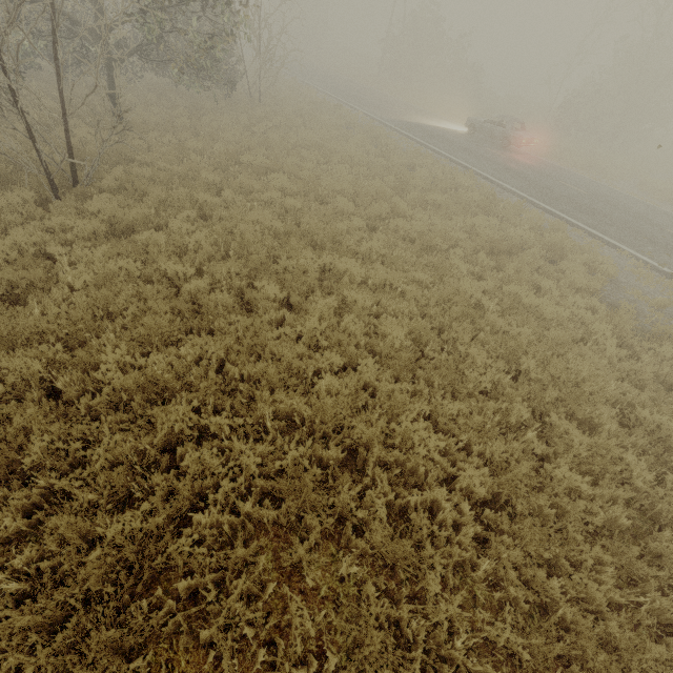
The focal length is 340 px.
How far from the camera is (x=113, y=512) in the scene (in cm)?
374

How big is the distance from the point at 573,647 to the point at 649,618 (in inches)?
46.2

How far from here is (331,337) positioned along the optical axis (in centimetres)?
575

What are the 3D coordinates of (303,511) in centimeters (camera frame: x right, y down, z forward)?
(-40, 213, 410)

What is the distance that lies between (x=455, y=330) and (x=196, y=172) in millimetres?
8814

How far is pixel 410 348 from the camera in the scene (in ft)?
18.9

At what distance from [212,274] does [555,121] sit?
32.4 meters

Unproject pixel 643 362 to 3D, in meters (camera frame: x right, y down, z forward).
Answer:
(6.33, 0.53, 6.95)

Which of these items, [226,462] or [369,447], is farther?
[369,447]

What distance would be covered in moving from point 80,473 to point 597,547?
6090 mm

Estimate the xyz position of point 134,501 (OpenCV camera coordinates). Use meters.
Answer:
(-2.35, 1.91, 3.91)

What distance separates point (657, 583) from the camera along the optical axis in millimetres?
3770

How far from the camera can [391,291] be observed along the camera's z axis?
7305 millimetres

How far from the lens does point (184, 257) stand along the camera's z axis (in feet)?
22.8

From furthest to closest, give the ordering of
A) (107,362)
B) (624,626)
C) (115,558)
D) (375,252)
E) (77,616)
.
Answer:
(375,252) > (107,362) > (624,626) > (115,558) > (77,616)

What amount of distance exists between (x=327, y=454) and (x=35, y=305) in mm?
5062

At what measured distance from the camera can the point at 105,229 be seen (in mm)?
7133

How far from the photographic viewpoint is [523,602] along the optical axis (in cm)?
375

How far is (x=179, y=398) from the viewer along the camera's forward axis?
4.25m

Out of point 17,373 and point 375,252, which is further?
point 375,252

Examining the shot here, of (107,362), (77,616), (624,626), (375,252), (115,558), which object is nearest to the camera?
(77,616)

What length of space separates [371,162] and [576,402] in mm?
12595

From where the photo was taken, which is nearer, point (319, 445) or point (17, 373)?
point (319, 445)
